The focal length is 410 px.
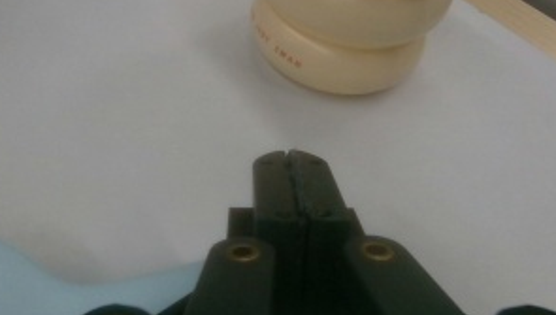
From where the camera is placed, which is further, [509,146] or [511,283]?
[509,146]

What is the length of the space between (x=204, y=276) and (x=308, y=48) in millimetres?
170

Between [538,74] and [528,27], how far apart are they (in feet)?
0.348

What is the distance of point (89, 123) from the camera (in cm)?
20.0

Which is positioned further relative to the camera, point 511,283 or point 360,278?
point 511,283

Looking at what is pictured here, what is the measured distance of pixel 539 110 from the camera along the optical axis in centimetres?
26.4

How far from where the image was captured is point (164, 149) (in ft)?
0.650

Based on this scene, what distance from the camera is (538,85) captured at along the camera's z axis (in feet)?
0.916

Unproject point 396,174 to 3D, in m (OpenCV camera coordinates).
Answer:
(0.060, 0.009, 0.214)

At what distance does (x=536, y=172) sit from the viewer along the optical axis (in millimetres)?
231

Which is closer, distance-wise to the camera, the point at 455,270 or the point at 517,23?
the point at 455,270

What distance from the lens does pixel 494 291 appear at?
0.183 meters

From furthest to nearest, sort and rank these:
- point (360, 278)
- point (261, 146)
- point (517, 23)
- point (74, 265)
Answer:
point (517, 23), point (261, 146), point (74, 265), point (360, 278)

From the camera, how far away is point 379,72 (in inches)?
8.84

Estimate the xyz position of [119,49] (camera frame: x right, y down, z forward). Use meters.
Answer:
(-0.093, -0.063, 0.235)

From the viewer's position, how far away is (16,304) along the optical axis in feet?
0.471

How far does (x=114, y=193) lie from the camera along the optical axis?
0.180 meters

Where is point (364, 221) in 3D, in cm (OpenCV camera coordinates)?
(4.0, 3.0, 19.3)

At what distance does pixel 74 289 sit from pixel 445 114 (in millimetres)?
215

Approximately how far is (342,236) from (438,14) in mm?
170

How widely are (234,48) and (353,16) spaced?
0.281 feet

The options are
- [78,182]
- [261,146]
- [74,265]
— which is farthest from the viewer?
[261,146]

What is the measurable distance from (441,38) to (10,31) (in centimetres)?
28.0
